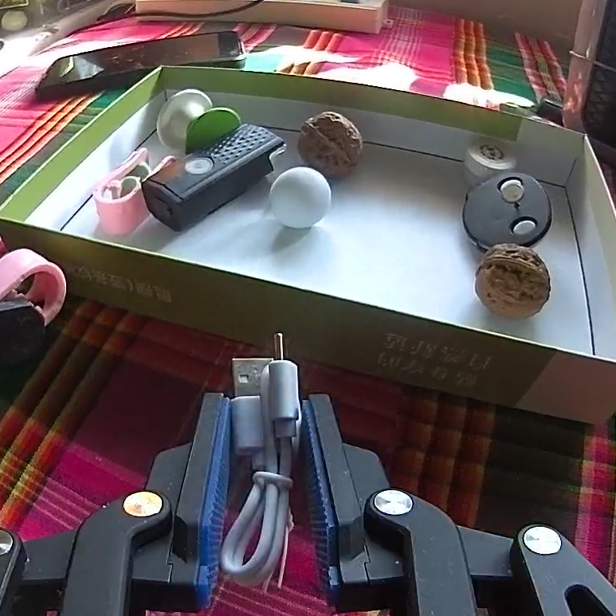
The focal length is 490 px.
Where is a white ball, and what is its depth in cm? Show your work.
Location: (301, 191)
Edge pixels: (300, 166), (300, 228)
Size in pixels = 228 - 166 = 62 px
Actual size ~ 2.6 cm
Depth = focal length * actual size / size in pixels = 490 * 2.6 / 62 = 20.5 cm
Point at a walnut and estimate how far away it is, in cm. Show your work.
Location: (327, 138)
Edge pixels: (304, 125), (359, 162)
Size in pixels = sqrt((359 - 304)**2 + (162 - 125)**2) = 66 px
Actual size ~ 3.1 cm
Depth = focal length * actual size / size in pixels = 490 * 3.1 / 66 = 23.0 cm
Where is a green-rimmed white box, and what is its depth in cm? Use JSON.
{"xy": [407, 285], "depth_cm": 18.7}
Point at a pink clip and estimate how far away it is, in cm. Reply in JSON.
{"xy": [119, 202], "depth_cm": 20.2}
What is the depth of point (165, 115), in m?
0.237
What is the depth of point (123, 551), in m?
0.067
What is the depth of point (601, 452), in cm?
13.3
